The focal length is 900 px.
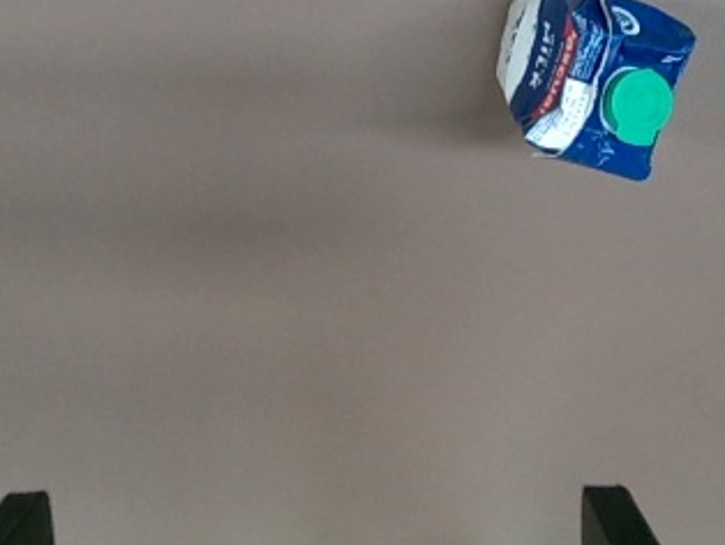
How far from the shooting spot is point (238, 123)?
619 mm

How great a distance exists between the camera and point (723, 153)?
1.987 ft

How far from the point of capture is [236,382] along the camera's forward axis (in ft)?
2.277

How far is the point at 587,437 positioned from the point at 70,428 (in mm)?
401

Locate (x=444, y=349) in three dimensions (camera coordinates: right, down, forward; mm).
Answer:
(61, 56, 673)

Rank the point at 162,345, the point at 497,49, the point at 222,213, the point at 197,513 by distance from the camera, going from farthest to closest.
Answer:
the point at 197,513 → the point at 162,345 → the point at 222,213 → the point at 497,49

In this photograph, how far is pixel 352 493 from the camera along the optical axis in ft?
2.376

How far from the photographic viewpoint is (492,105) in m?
0.604

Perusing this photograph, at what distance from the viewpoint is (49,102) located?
2.041 ft

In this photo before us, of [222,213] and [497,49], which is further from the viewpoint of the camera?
[222,213]

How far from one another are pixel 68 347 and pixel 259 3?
11.88 inches

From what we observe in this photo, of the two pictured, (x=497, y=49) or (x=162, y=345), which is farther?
(x=162, y=345)

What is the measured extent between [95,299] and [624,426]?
409mm

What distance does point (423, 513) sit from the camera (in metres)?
0.727

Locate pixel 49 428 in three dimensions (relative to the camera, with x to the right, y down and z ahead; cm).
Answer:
(-24.6, 12.1, 72.0)

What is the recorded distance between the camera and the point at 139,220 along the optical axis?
2.134ft

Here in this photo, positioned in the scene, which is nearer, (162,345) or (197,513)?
(162,345)

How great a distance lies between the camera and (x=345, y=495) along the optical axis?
2.378 ft

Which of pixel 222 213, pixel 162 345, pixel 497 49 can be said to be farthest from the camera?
pixel 162 345

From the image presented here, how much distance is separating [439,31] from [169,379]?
33.2cm

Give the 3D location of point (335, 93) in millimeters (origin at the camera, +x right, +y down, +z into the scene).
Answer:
(-18, -124, 607)

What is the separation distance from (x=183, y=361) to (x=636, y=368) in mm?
339

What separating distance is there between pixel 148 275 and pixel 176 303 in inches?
1.15
